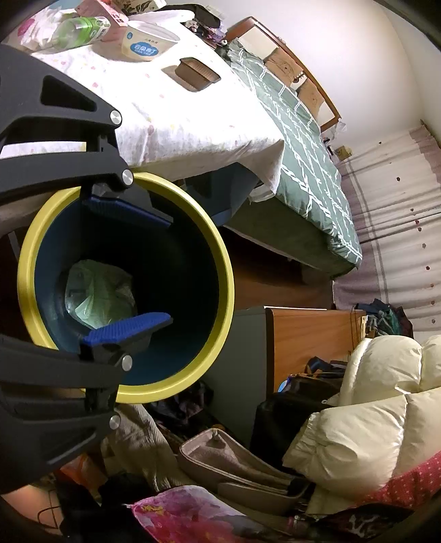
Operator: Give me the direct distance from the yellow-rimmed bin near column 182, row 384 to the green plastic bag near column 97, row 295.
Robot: I'd say 24.6 cm.
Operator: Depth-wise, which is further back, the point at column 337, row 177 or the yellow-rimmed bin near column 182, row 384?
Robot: The point at column 337, row 177 is the farther one.
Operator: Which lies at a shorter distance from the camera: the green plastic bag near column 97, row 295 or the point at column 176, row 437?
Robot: The green plastic bag near column 97, row 295 is nearer the lens.
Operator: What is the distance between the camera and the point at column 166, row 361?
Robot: Somewhere near 21.6 cm.
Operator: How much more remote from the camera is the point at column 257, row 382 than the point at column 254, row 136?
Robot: Roughly 20.5 cm farther from the camera.
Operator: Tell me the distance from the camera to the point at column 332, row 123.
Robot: 210.6 cm from the camera.
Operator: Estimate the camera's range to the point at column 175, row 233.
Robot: Close to 26.8 cm.
